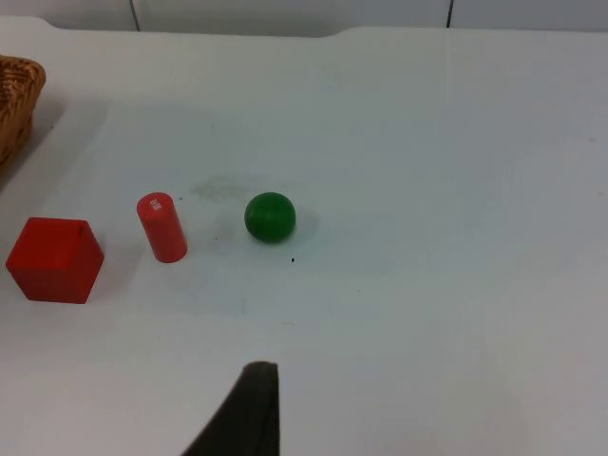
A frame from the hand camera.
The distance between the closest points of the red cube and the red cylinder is 0.042 m.
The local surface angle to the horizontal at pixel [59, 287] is 89°.
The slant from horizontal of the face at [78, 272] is 90°.
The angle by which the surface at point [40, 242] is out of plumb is 87°.
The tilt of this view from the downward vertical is 42°.
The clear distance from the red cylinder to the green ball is 0.053 m.
